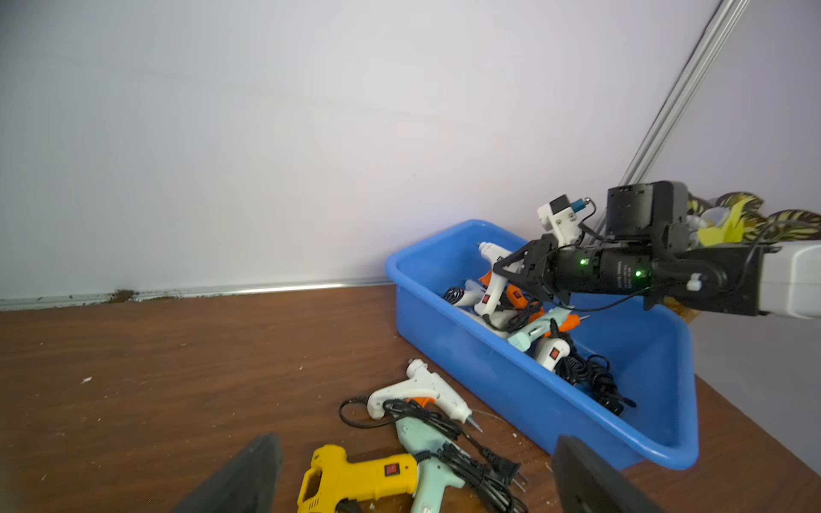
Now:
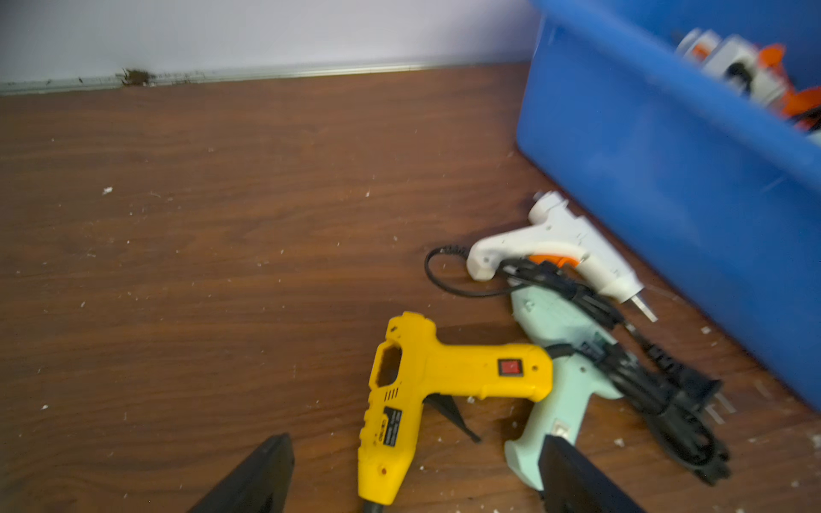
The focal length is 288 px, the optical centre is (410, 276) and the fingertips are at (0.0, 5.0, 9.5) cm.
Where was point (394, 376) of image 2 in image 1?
[316, 491]
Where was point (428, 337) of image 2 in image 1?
[340, 459]
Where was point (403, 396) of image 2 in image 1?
[322, 503]
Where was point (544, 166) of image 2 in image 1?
[414, 343]
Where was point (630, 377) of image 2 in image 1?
[460, 464]
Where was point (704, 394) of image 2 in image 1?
[511, 473]
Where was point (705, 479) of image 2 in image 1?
out of view
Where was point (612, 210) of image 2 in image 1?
[453, 367]
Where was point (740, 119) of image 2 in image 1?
[477, 331]
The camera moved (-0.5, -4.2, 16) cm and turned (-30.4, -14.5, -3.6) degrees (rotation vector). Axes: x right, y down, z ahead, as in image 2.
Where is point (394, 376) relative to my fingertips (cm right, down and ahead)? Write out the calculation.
Same point in image 1: (316, 491)
Lens distortion: small, but non-square pixels can throw off triangulation
Depth by eye ≈ 19.4 cm
Right of the camera ≈ -1.1 cm
Down from the camera ≈ 6.3 cm
Offset = (right, down, depth) − fingertips = (-1.1, 6.3, 19.4) − (0.0, 5.0, 9.5) = (-1.1, 1.3, 9.9) cm
Between the fingers? no
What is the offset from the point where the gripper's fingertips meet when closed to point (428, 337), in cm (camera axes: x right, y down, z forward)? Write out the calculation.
Same point in image 1: (340, 459)
Lens distortion: small, but non-square pixels can throw off triangulation
Depth by eye ≈ 19.0 cm
Right of the camera ≈ 1.2 cm
Down from the camera ≈ 3.8 cm
Offset = (right, down, depth) − fingertips = (1.2, 3.8, 19.0) − (0.0, 5.0, 9.5) = (1.2, -1.2, 9.5) cm
Between the fingers? no
